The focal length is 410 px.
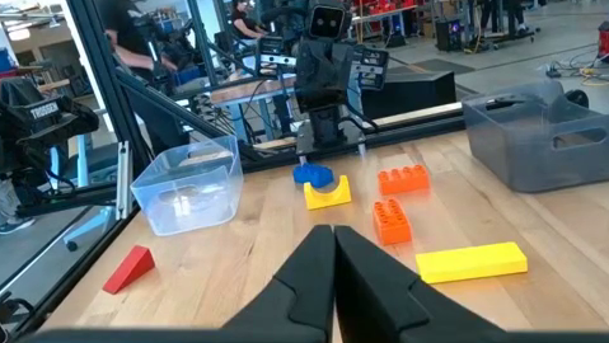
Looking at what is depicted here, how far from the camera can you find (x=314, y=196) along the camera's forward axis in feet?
1.886

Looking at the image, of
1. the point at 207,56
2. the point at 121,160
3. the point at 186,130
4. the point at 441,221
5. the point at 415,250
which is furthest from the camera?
the point at 207,56

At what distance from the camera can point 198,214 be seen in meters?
0.574

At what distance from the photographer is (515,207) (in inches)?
18.16

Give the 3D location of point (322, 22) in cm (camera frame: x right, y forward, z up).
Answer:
(2.5, 58.8, 21.3)

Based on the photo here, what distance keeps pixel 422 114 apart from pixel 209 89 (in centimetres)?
147.3

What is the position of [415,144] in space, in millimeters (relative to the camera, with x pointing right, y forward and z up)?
(192, 725, 48)

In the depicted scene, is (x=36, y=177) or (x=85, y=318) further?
(x=36, y=177)

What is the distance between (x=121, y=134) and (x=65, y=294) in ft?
1.089

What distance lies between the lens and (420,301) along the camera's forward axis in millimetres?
67

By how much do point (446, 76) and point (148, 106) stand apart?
221.6cm

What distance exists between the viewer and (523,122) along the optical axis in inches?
25.37

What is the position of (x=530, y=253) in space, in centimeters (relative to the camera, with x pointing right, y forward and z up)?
(20.9, 38.3, -7.6)

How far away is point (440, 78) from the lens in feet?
8.304

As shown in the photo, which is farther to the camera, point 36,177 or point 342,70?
point 36,177

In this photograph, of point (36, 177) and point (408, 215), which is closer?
point (408, 215)

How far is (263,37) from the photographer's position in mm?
576

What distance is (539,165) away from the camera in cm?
46.7

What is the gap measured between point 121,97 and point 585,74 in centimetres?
416.4

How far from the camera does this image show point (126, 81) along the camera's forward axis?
2.332ft

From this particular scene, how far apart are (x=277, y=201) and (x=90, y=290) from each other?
274 mm

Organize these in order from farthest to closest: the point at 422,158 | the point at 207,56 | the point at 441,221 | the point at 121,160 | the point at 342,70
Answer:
1. the point at 207,56
2. the point at 121,160
3. the point at 422,158
4. the point at 342,70
5. the point at 441,221

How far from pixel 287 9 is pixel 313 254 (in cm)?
58.9
